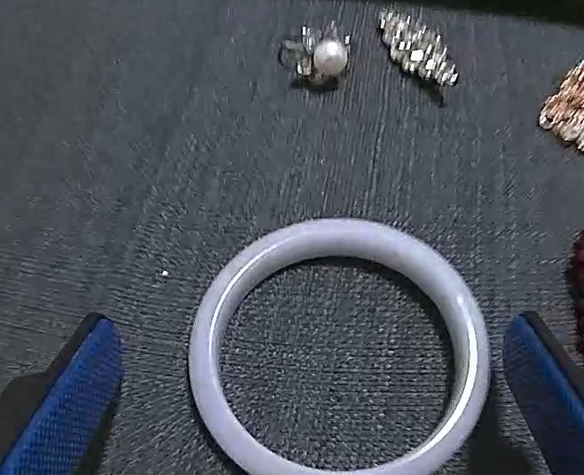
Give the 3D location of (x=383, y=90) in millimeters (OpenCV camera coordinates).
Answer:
(30, -48, 172)

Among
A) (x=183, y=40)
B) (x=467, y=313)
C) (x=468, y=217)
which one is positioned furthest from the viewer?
(x=183, y=40)

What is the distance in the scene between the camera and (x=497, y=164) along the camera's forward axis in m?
0.156

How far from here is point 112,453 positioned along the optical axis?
0.382 ft

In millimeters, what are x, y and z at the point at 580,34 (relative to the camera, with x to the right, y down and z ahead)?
(117, -80, 188)

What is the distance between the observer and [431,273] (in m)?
0.131

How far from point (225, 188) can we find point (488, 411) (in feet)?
0.300

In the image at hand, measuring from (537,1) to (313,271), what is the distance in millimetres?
150

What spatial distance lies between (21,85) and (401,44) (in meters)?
0.137

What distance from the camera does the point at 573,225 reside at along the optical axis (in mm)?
145

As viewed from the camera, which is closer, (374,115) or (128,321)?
(128,321)

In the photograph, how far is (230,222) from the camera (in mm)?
148

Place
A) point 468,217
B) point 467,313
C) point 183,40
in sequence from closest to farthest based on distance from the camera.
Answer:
point 467,313 → point 468,217 → point 183,40

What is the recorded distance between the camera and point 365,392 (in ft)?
0.406

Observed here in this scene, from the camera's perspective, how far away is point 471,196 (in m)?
0.151

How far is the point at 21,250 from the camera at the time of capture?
143mm

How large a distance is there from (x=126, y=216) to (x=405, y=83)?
0.098 meters

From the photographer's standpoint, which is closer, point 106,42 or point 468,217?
point 468,217

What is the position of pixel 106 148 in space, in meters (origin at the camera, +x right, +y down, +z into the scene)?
(-0.058, -0.026, 0.161)

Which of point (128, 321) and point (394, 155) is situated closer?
point (128, 321)

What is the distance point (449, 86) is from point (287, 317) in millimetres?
96

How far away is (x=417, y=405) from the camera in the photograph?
12.2 cm

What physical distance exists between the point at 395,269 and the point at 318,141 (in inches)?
1.88
